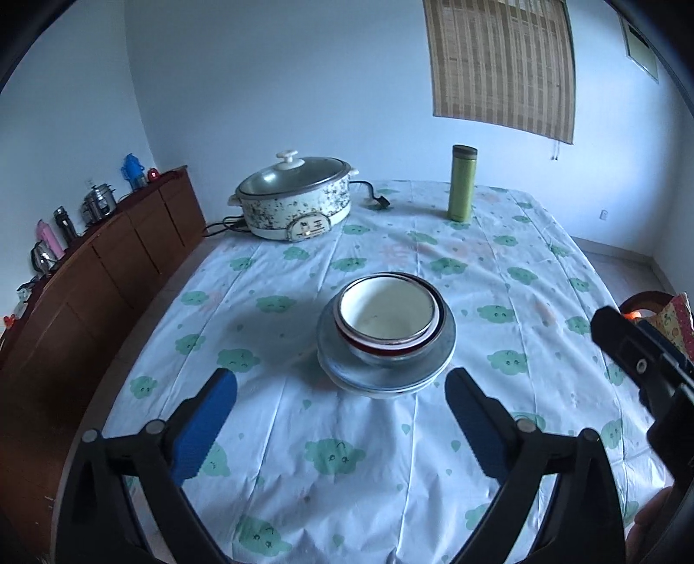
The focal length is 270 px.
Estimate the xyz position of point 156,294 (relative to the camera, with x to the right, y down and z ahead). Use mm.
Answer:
(-1530, -23, 1844)

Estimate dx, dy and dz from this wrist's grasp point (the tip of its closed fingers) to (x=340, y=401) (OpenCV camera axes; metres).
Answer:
(0.002, 0.093, 0.178)

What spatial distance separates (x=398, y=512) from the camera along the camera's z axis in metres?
0.200

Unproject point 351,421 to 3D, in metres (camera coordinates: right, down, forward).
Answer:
(0.014, 0.146, 0.287)

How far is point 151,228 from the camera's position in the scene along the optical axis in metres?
1.721

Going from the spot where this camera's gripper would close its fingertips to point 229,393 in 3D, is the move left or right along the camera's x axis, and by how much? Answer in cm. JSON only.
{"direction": "left", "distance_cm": 4.8}

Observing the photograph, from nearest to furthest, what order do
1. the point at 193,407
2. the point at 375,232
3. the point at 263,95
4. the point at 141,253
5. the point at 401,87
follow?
1. the point at 193,407
2. the point at 375,232
3. the point at 401,87
4. the point at 263,95
5. the point at 141,253

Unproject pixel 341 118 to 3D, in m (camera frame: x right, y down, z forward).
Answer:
(0.011, -1.256, 1.560)

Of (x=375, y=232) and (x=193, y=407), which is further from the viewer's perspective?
(x=375, y=232)

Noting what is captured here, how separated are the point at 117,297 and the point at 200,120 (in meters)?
1.580

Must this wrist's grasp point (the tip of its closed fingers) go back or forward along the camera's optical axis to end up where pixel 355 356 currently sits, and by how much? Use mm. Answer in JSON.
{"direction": "forward", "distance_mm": 169}

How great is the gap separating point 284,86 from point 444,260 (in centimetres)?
182.4

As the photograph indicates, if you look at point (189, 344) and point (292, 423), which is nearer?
point (292, 423)

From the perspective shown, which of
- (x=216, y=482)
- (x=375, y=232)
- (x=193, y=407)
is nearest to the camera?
(x=193, y=407)

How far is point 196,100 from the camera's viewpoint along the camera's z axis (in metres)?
1.512

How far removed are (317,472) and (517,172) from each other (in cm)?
218.5

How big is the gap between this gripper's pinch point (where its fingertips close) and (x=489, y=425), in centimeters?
7.9

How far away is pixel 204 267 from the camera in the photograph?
0.557m

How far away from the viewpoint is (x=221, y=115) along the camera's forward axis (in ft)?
5.310

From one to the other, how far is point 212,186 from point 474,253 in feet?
7.783

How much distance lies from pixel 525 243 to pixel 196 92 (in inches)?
96.21

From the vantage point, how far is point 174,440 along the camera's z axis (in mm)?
61

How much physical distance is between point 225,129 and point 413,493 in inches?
93.98

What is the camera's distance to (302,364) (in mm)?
353

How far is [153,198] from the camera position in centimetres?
167.0

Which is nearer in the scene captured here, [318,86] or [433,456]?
[433,456]

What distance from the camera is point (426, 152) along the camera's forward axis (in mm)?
1617
